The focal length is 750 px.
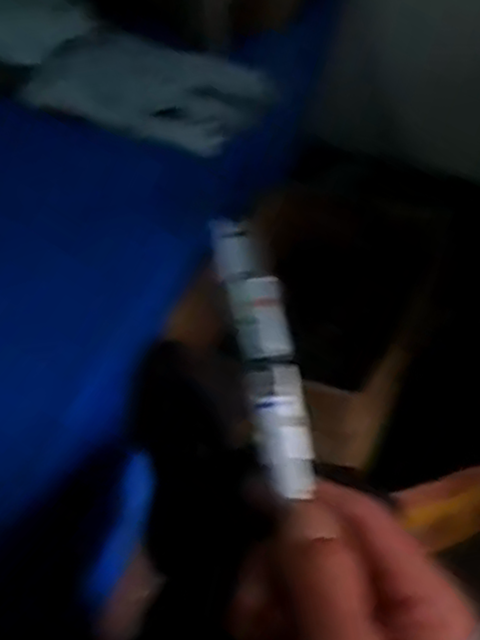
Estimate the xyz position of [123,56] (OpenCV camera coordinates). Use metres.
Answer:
(-0.149, -0.338, 0.984)

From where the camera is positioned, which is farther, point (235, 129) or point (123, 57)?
point (123, 57)

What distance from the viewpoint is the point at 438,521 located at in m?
1.04

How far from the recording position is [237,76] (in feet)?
2.81

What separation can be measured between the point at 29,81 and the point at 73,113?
6.7 cm

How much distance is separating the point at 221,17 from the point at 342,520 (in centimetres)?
87.5

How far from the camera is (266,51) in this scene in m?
1.12

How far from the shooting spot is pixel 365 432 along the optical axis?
0.99 m

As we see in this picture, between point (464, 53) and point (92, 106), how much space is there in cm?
68.4

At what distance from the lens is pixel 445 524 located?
106.3 centimetres

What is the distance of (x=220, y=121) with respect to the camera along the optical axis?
2.771 feet

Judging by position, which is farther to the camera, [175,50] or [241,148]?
[175,50]

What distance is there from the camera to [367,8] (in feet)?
4.24

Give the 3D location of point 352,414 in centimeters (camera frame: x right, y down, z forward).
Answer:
(14.9, 12.5, 97.0)

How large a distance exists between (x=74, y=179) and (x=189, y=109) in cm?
26.1

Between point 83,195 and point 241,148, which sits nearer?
point 241,148

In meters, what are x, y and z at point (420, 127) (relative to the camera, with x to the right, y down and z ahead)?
(0.328, -0.346, 1.357)

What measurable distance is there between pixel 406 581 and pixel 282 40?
103.8cm

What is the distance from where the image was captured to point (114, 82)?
990 millimetres

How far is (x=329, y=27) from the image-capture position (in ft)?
4.24

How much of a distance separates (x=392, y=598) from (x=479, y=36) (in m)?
1.23
